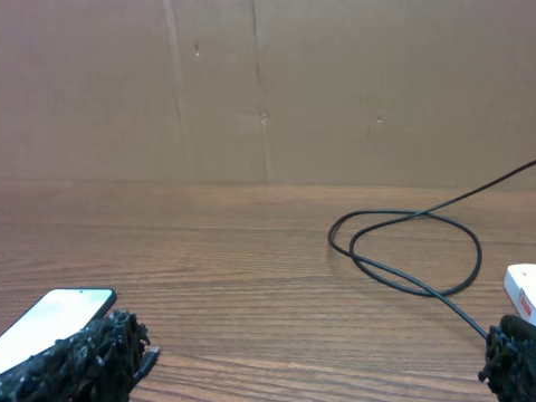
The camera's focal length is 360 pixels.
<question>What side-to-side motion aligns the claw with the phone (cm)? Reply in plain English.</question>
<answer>Maybe 25.7 cm left.</answer>
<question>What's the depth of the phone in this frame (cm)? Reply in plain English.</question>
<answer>The depth is 35.8 cm.</answer>
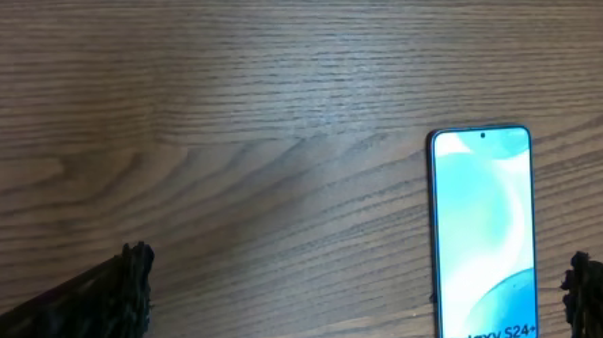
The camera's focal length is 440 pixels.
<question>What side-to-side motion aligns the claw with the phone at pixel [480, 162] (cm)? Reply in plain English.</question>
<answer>Maybe 7.9 cm right.</answer>
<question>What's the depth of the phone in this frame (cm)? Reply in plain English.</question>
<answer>The depth is 29.7 cm.</answer>
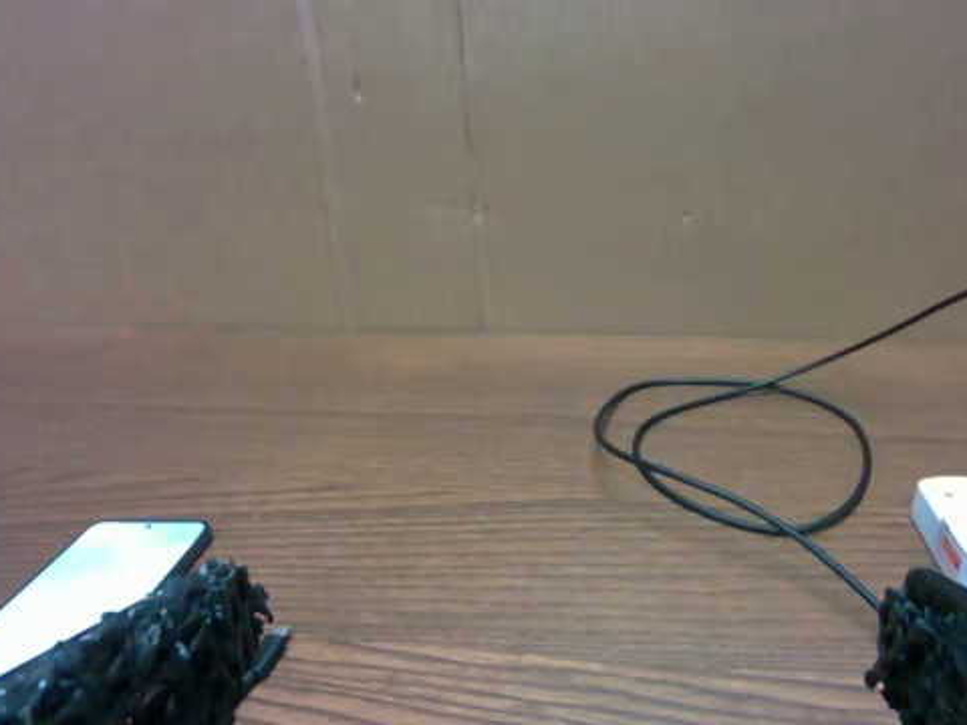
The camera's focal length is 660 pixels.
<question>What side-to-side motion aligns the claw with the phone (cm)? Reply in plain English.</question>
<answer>Maybe 25.4 cm left.</answer>
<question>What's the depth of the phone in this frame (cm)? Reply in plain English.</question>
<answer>The depth is 36.1 cm.</answer>
